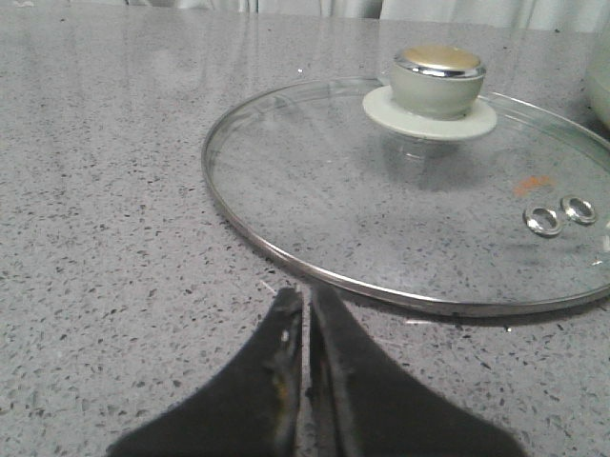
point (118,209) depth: 22.6 cm
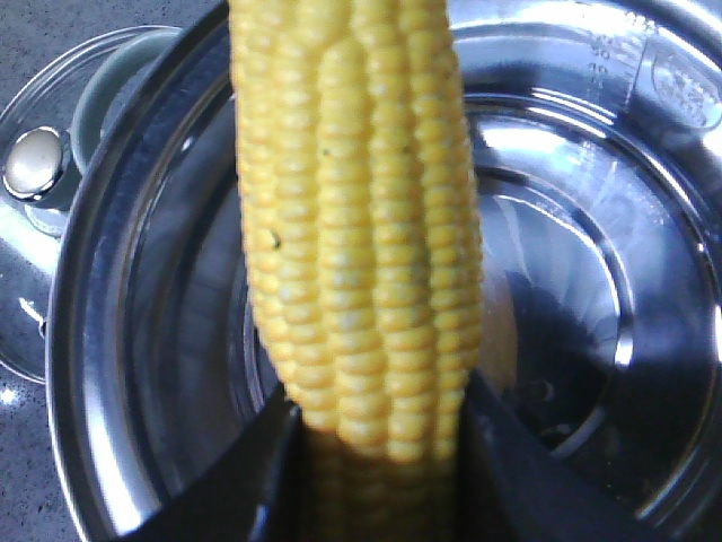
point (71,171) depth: 30.7 cm
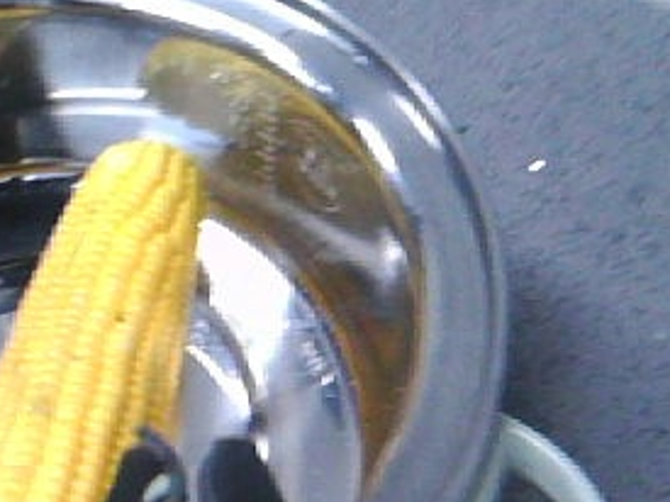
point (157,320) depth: 32.7 cm
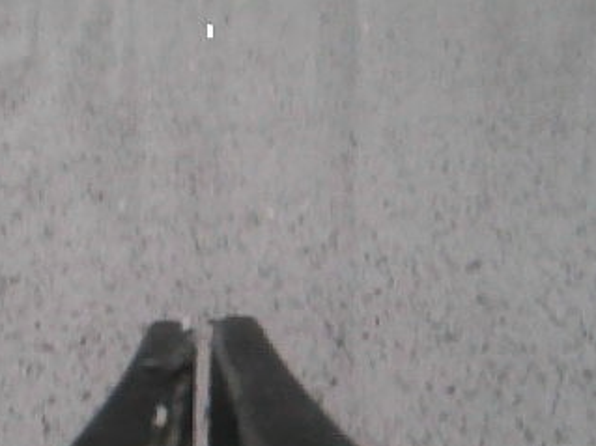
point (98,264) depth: 25.9 cm
